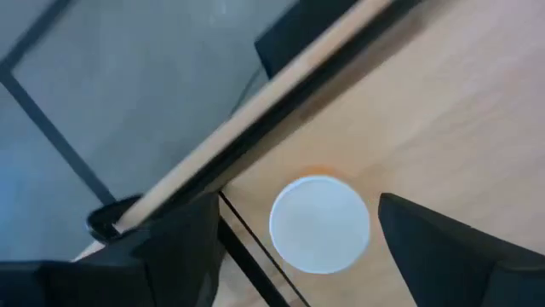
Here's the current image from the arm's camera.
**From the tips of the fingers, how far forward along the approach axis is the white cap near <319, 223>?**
1.1 cm.

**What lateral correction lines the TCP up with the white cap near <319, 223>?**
Right by 1.0 cm.

